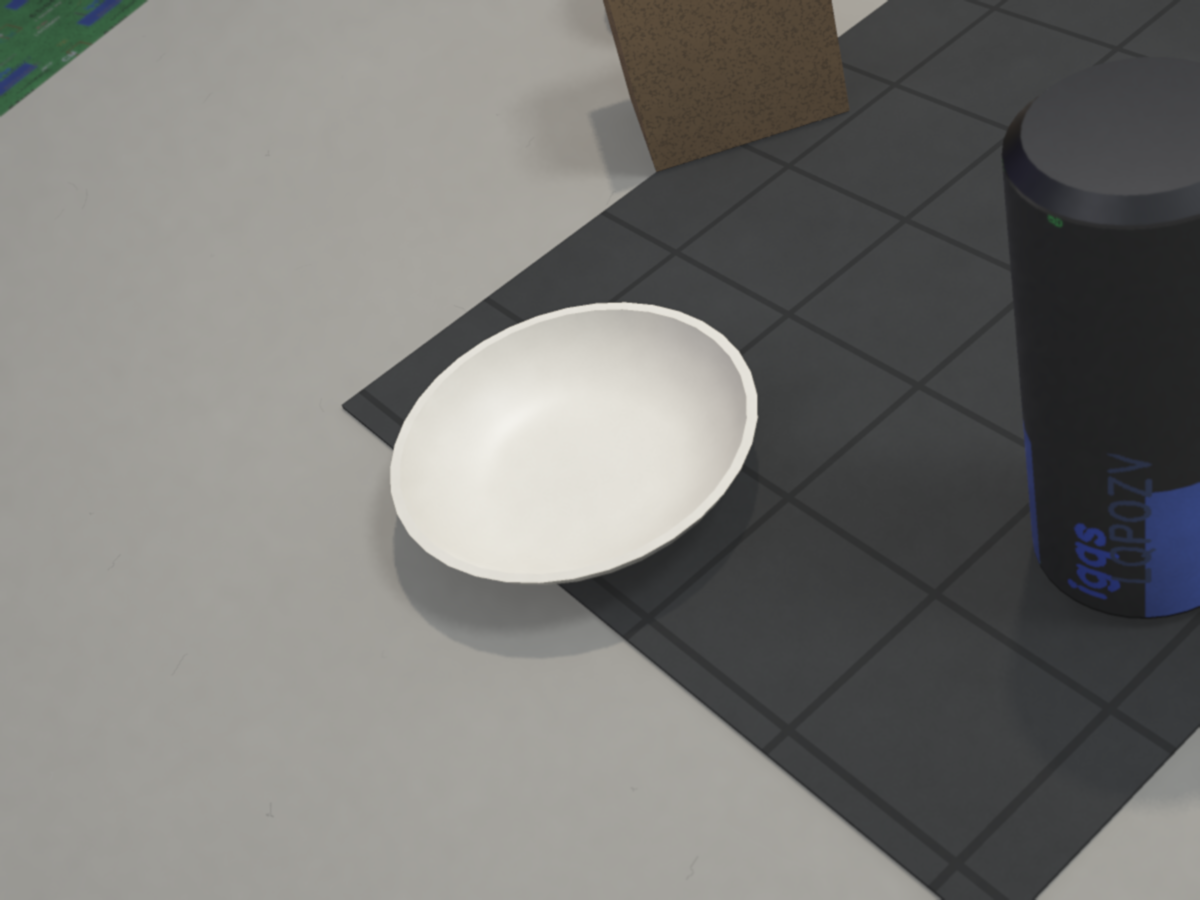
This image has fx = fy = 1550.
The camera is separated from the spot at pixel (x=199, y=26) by 29.1 inches.
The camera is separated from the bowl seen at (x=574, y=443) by 18.7 inches.
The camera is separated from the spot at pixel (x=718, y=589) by 16.8 inches.
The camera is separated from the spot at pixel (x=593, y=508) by 17.9 inches.
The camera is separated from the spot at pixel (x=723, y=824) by 15.0 inches.
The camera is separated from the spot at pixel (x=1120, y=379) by 12.8 inches.
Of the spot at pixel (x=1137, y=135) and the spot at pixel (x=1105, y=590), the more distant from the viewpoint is the spot at pixel (x=1105, y=590).
